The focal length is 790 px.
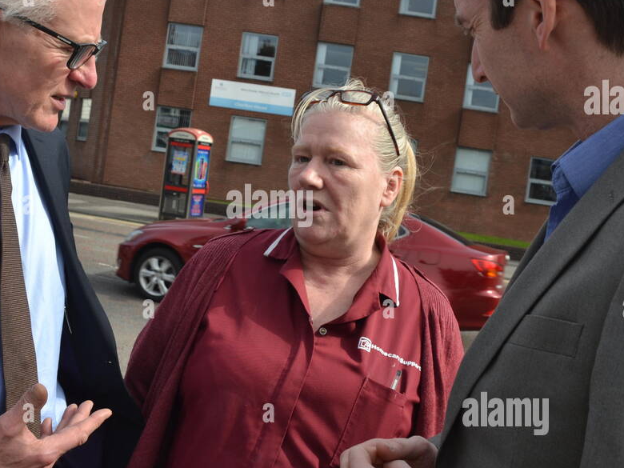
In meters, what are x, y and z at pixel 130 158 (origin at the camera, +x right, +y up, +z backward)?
(-6.93, 2.90, -29.85)

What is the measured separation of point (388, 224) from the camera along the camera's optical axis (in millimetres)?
2857

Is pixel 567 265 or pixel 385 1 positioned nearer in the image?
pixel 567 265

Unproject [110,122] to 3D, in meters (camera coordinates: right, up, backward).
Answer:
(-7.73, 4.26, -29.87)

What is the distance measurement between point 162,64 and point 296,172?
92.8 ft

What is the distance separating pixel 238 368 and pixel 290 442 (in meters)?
0.26

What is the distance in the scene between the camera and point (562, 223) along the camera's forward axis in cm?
145

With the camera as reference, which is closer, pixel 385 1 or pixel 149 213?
pixel 149 213

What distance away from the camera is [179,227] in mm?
10259

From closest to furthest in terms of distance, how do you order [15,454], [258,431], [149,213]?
[15,454] < [258,431] < [149,213]

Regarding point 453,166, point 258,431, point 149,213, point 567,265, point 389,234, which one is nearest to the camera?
point 567,265

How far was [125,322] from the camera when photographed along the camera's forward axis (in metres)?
8.84

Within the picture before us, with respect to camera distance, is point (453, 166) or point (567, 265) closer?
point (567, 265)

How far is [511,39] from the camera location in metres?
1.51

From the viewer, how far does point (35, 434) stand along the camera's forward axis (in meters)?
1.85

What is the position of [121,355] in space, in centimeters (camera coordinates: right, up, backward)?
(-180, -115, -735)

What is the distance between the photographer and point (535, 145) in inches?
1125

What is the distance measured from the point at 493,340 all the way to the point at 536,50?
0.54 meters

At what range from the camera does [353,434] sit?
2.28 m

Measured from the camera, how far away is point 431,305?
2.63 metres

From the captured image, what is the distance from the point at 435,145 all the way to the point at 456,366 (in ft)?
88.4

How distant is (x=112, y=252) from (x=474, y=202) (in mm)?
17793

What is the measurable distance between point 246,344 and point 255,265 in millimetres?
299
